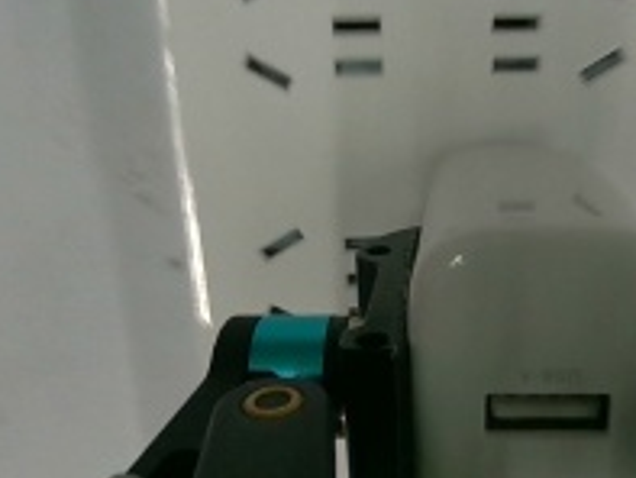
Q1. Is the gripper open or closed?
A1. This cannot be determined with certainty, because only part of the mechanism is visible.

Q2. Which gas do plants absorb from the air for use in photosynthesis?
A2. Plants absorb carbon dioxide for use in photosynthesis.

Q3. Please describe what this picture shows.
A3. The picture shows a close view of a white, rounded object with a rectangular slot beside black mechanical parts with a teal band, above a pale surface bearing short dark marks.

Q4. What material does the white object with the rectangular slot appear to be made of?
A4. It appears to be made of smooth, glossy plastic.

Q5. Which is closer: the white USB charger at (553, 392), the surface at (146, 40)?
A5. The white USB charger at (553, 392)

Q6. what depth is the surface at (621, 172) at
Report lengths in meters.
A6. 0.112 m

